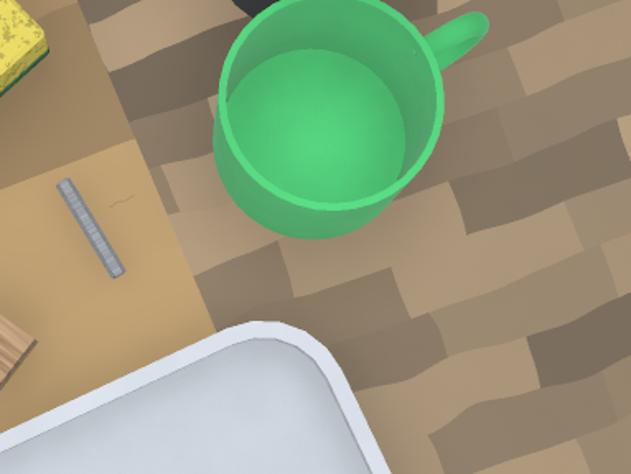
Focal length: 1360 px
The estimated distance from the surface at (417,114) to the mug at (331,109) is 4.7 cm.
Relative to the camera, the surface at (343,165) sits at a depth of 60.9 cm.
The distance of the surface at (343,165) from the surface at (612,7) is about 14.5 cm.
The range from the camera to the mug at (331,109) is 61.2 cm.
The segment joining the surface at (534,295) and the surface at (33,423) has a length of 22.8 cm.
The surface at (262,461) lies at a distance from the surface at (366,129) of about 15.5 cm.
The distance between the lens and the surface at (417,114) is 58.3 cm.
